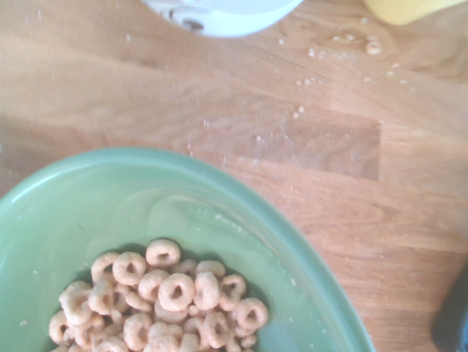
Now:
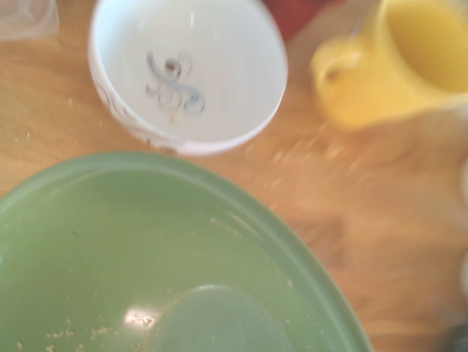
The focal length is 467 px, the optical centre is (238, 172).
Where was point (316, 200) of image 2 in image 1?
[351, 103]
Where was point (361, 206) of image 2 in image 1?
[400, 113]
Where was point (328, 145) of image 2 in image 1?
[367, 43]
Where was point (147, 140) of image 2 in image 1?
[170, 12]
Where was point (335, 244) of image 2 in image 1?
[369, 151]
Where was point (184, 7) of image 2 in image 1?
out of view
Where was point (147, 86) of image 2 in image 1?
out of view
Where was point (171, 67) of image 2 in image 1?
out of view
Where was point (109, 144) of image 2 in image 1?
[125, 22]
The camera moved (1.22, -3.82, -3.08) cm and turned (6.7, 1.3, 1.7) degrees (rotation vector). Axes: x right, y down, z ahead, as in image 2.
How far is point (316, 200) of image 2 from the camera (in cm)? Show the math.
In image 1: (351, 103)
Lens distortion: small
With the camera's turn undone = (351, 103) rotated by (-6.7, -1.3, -1.7) degrees = (337, 155)
Disparity in y = 155 - 200 = -45 px
Pixels from centre = 155 - 172 = -17 px
Depth = (focal length * move down - pixels from centre * move ahead) / disparity = (467 * (-3.82) - (-17) * (-3.08)) / (-45) = (-1783.94 - 52.36) / (-45) = -1836.3 / (-45) = 40.8 cm
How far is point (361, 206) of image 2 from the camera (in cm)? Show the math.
In image 1: (400, 113)
Lens distortion: small
With the camera's turn undone = (400, 113) rotated by (-6.7, -1.3, -1.7) degrees = (386, 164)
Disparity in y = 164 - 206 = -42 px
Pixels from centre = 164 - 172 = -8 px
Depth = (focal length * move down - pixels from centre * move ahead) / disparity = (467 * (-3.82) - (-8) * (-3.08)) / (-42) = (-1783.94 - 24.64) / (-42) = -1808.58 / (-42) = 43.1 cm
